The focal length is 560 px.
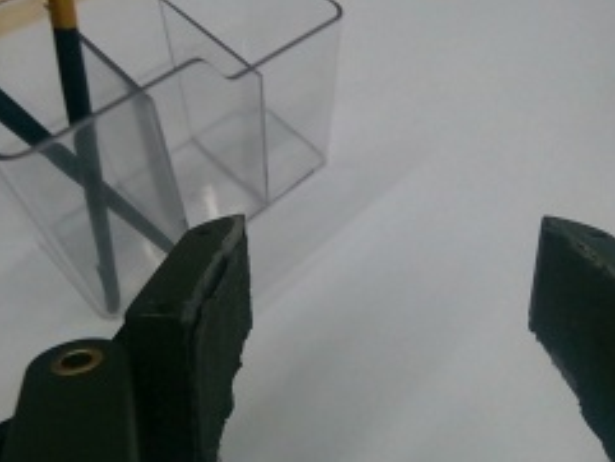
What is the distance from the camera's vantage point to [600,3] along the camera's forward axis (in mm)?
359

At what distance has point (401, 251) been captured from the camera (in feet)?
0.82

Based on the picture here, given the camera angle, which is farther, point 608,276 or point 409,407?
point 409,407

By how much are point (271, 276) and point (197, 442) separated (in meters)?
0.17

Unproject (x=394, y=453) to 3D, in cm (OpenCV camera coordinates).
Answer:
(3.2, 8.2, 20.3)

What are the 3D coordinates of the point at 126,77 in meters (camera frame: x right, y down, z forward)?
(-0.053, -0.045, 0.165)

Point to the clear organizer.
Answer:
(174, 131)

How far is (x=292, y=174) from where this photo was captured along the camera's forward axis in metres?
0.26

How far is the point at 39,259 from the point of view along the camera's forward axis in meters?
0.24

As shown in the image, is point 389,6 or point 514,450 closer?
point 514,450

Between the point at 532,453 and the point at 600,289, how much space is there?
153 mm

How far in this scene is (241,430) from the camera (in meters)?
0.21

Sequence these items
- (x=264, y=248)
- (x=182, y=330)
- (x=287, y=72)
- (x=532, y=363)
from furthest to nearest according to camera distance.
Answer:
(x=264, y=248) > (x=532, y=363) > (x=287, y=72) > (x=182, y=330)

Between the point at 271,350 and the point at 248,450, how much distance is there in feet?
0.12

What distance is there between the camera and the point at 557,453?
20.4 centimetres

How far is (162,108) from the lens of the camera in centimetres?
16.6

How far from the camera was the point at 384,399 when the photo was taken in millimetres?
214
